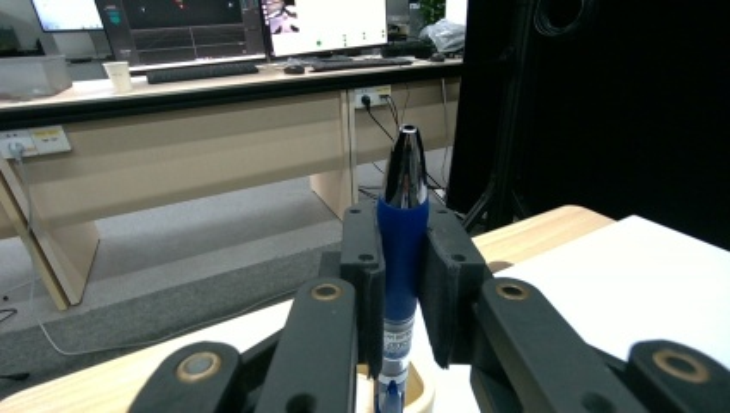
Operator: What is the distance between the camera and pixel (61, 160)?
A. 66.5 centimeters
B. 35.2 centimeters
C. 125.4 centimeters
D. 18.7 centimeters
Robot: C
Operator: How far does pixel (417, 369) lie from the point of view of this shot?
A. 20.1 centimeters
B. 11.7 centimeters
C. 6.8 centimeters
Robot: A
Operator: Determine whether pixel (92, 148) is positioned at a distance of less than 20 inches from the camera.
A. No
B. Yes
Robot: A
